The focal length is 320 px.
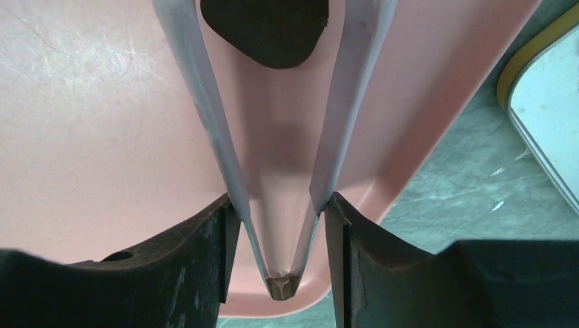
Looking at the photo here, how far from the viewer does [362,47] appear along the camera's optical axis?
104mm

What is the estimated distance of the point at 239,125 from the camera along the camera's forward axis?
12.8cm

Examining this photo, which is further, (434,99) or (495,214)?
(495,214)

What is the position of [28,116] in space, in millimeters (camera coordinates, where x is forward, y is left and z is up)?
(114, 92, 17)

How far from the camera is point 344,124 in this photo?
0.392 ft

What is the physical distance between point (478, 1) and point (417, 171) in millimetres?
69

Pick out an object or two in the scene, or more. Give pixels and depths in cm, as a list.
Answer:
- yellow-rimmed flat panel (560, 122): 14.9 cm
- pink tray (87, 128): 12.0 cm
- dark chocolate (266, 21): 9.6 cm

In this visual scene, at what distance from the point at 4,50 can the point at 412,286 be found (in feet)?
0.426

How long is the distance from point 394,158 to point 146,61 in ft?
0.358

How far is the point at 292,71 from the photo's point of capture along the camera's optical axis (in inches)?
4.55

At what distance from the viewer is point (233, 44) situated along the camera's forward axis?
102 mm

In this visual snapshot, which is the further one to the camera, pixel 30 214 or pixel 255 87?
pixel 30 214

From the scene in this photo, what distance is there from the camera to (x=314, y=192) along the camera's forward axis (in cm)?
14.1

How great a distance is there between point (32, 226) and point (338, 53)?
154mm

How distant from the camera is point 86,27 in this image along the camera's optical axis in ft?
0.323

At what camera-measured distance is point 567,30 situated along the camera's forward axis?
0.114m

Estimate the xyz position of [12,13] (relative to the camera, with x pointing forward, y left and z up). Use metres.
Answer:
(0.094, 0.081, 0.044)
